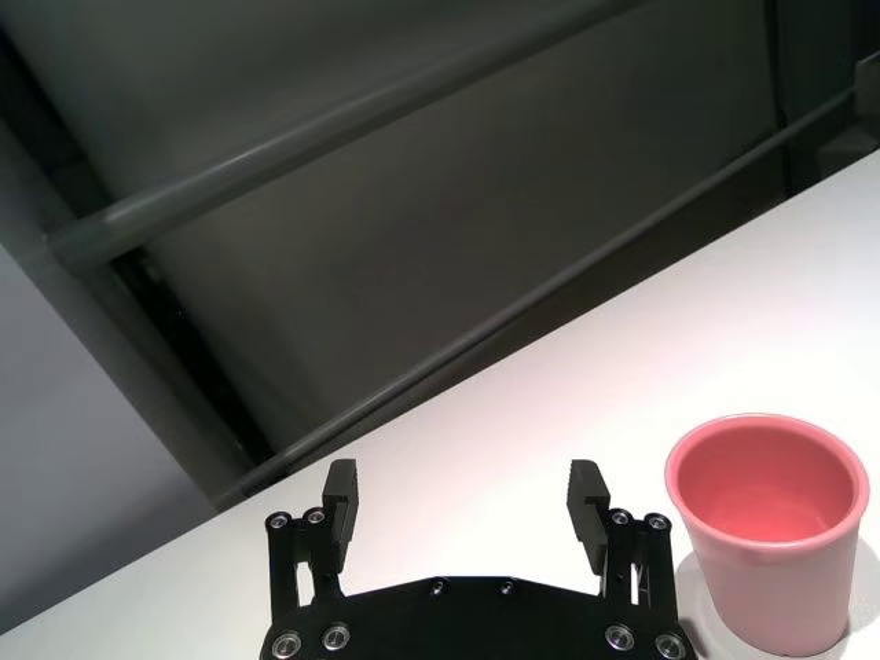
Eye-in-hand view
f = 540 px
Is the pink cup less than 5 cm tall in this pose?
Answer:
No
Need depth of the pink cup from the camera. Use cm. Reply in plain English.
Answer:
The camera is 22.5 cm from the pink cup.
